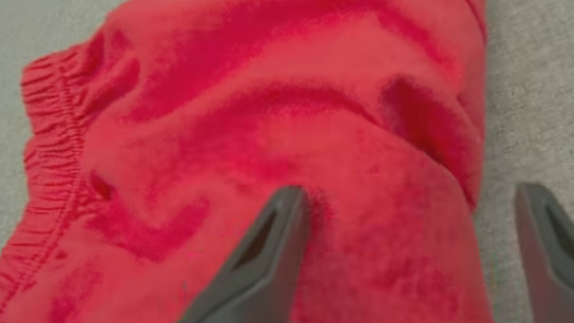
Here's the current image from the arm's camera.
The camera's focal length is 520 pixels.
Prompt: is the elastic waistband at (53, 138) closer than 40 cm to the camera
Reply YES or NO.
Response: YES

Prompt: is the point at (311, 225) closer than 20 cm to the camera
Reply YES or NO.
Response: YES

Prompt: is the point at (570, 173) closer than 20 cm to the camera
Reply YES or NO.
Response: YES

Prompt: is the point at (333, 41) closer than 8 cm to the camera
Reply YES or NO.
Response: NO

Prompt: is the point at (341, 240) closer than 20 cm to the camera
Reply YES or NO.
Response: YES

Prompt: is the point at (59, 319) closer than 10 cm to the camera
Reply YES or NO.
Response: NO

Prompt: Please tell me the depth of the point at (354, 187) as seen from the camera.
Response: 11.1 cm

